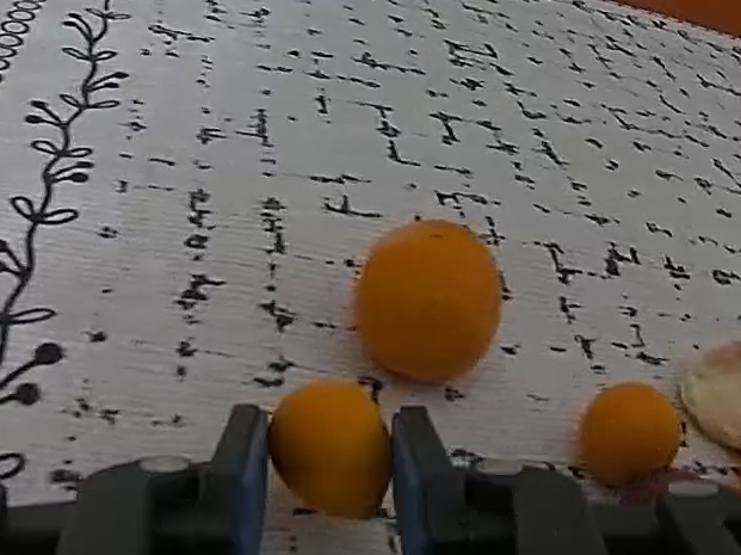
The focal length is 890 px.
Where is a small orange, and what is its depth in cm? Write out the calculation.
Location: (329, 448)
Edge pixels: (330, 381), (330, 516)
Apparent size = 516 - 381 = 135 px
Actual size ≈ 2.2 cm
Distance from the camera = focal length * actual size / apparent size = 890 * 2.2 / 135 = 14.5 cm
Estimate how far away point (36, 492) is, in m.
0.161
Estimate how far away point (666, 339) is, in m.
0.258
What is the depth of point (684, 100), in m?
0.427
